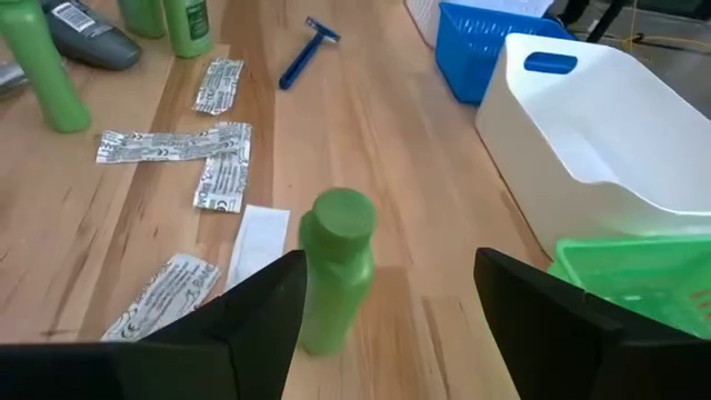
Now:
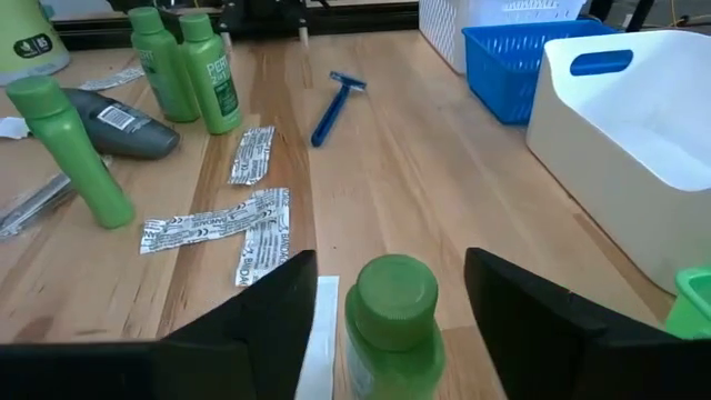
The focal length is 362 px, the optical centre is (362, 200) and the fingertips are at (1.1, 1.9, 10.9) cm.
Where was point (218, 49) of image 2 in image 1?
out of view
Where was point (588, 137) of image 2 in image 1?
[524, 128]
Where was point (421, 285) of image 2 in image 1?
[365, 215]
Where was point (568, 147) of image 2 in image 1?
[507, 133]
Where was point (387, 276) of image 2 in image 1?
[339, 203]
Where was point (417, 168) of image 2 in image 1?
[374, 126]
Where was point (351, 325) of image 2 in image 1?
[303, 239]
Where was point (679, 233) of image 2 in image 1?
[570, 215]
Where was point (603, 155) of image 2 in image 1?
[532, 144]
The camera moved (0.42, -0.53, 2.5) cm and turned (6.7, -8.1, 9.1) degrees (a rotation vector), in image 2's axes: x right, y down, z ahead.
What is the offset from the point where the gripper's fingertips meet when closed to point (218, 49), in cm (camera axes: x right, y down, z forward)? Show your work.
Match in image 1: out of view, so can't triangulate
Depth by eye ≈ 29.7 cm
Right of the camera ≈ -12.0 cm
Down from the camera ≈ -12.5 cm
From the fingertips = (right, down, depth) - fingertips = (-12.0, -12.5, 29.7) - (1.1, 1.9, 10.9) = (-13.1, -14.4, 18.8) cm
Between the fingers? no
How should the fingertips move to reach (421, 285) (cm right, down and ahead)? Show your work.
Match in image 1: (365, 215)
Lens distortion: small
Without the rotation = (365, 215) rotated by (-6.7, 8.1, -9.1) degrees = (423, 253)
Shift in y = 253 - 285 = -32 px
Pixels from centre = 253 - 200 = 53 px
Depth = (focal length * move down - pixels from centre * move ahead) / shift = (362 * (-0.53) - 53 * 2.5) / (-32) = (-191.86 - 132.5) / (-32) = -324.36 / (-32) = 10.1 cm
Right of the camera = (x - centre x) * depth / focal length = (421 - 362) * 10.1 / 362 = 1.6 cm
Down from the camera = (y - centre y) * depth / focal length = (285 - 200) * 10.1 / 362 = 2.4 cm
From the fingertips = (right, down, depth) - fingertips = (1.6, 2.4, 10.1) - (1.1, 1.9, 10.9) = (0.5, 0.5, -0.8) cm
Between the fingers? yes
